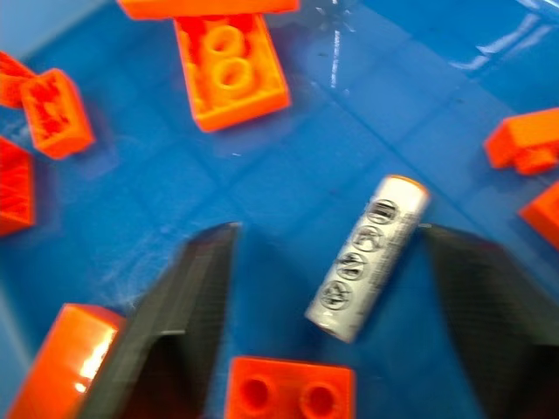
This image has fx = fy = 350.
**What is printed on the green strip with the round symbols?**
The strip with the round symbols is white, not green, and the symbols are dark line drawings inside circles.

**Pixel (163, 84) and the spot at (369, 259): which of them is farther from the lens?**
For pixel (163, 84) versus the spot at (369, 259), the deeper object is pixel (163, 84).

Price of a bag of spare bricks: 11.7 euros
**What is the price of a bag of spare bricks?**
11.7 euros

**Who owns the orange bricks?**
I can't tell who owns them from the photo.

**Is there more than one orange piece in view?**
Yes, several orange pieces are in view.

